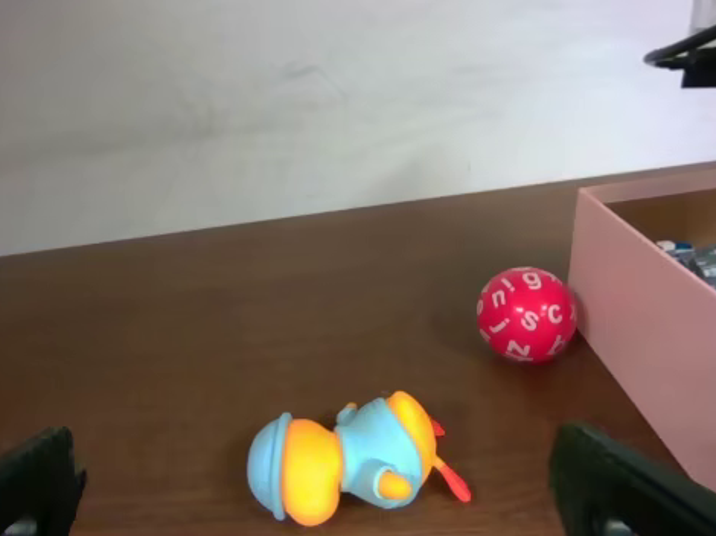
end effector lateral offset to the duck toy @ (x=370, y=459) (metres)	right: 0.026
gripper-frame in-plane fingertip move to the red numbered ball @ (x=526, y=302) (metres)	right: 0.133; down: 0.084
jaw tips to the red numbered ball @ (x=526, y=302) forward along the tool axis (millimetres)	208
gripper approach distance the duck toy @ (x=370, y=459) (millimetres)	112
